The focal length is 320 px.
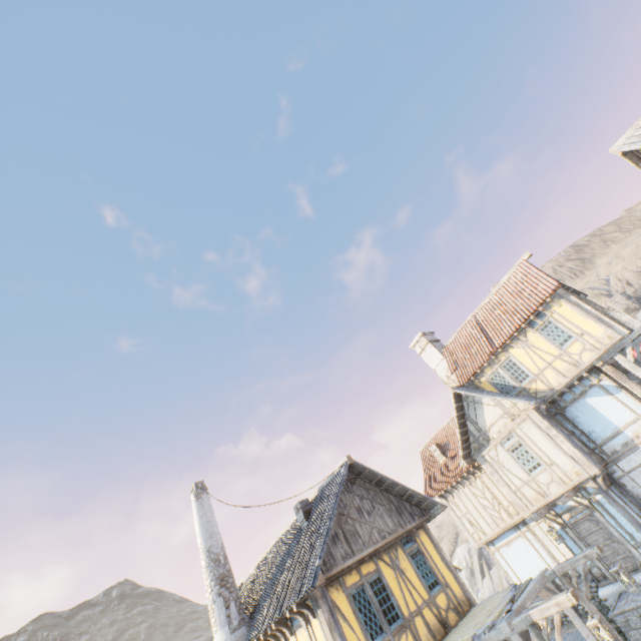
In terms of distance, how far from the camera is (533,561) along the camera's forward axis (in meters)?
15.9

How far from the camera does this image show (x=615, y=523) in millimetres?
12336

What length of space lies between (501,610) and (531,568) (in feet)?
33.6

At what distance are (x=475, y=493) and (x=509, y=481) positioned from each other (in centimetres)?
319

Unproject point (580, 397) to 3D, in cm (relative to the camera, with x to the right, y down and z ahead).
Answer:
(1142, 337, 1408)

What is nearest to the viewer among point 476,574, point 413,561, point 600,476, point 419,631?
point 419,631

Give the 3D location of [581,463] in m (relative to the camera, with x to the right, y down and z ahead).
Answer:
(10.60, 5.80, 13.02)

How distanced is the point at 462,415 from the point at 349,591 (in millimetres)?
10357

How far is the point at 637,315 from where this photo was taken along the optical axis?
3828 centimetres

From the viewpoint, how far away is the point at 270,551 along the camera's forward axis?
15594mm

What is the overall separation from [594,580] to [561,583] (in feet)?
8.80

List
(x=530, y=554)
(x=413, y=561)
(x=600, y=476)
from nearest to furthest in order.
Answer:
1. (x=413, y=561)
2. (x=600, y=476)
3. (x=530, y=554)

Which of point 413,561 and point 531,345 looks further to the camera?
point 531,345

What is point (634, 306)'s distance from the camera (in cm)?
3841

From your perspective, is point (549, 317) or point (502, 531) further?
point (502, 531)

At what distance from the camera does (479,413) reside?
1656cm

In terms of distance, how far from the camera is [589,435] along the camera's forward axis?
1376 centimetres

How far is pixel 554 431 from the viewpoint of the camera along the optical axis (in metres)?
13.8

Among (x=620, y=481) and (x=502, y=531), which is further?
(x=502, y=531)

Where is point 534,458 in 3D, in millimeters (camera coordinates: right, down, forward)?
(9586, 6173, 14367)

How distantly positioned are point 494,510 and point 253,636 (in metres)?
13.0

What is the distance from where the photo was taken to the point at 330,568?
32.1 feet

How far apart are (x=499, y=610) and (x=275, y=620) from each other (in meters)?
6.44
